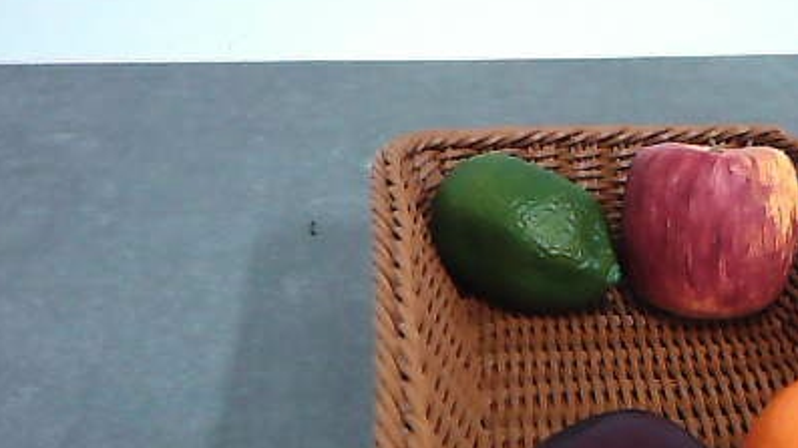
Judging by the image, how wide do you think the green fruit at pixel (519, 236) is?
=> About 5.8 cm, judging by the image.
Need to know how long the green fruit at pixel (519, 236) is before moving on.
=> I'd guess 8.1 cm.
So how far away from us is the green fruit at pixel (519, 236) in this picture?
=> I'd estimate 35.1 cm.
